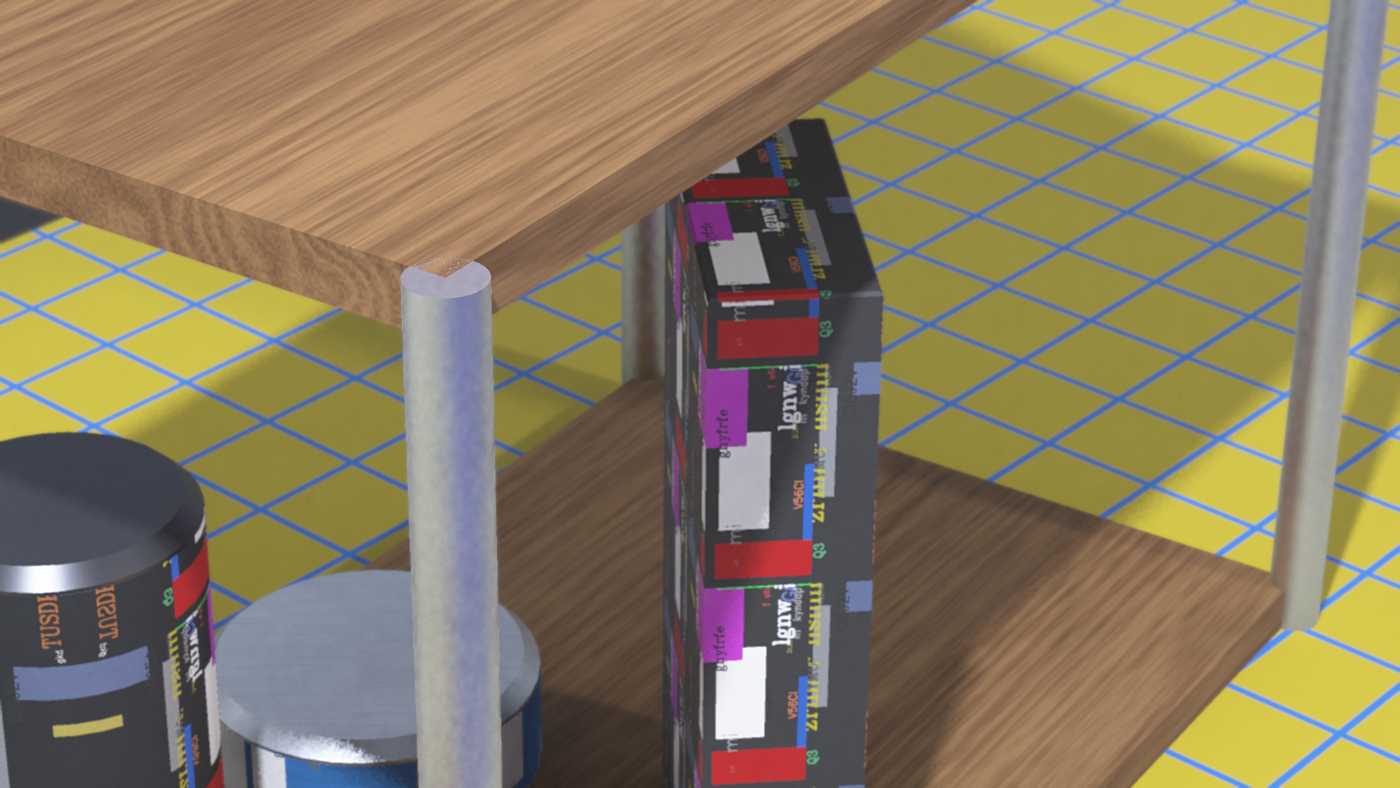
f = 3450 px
Operator: Quick check: how far is the box seen at (769, 471) from the can seen at (349, 688)?
Robot: 6.3 in.
Operator: Hey, which is nearer the camera, the box seen at (769, 471) or the can seen at (349, 688)?
Robot: The box.
Operator: Tell me how far it is between the surface at (1280, 393) and the surface at (902, 641).
Robot: 8.1 in.
Operator: Between the surface at (1075, 647) and the surface at (1325, 148), what's the distance?
Robot: 5.9 in.
Operator: The surface at (902, 641) or the surface at (1280, 393), farther from camera?
Robot: The surface at (1280, 393).
Operator: depth of the surface at (647, 597)
Robot: 37.4 in.
